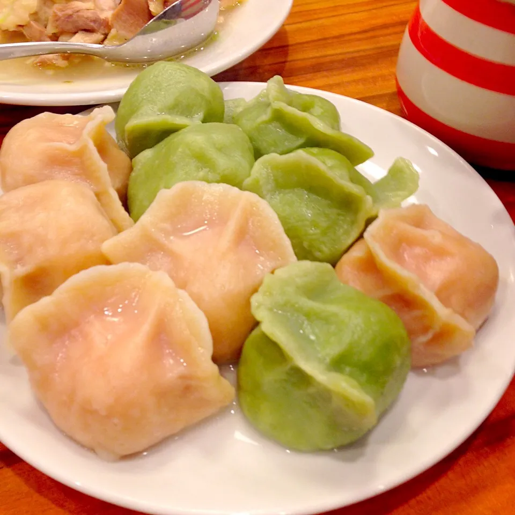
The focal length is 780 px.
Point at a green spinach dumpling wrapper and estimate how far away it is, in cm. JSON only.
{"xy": [319, 359], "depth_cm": 19.0}
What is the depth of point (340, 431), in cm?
19.2
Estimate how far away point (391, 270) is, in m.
0.209
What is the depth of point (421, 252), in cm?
21.9
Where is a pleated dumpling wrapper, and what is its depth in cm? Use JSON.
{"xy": [120, 358], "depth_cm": 18.9}
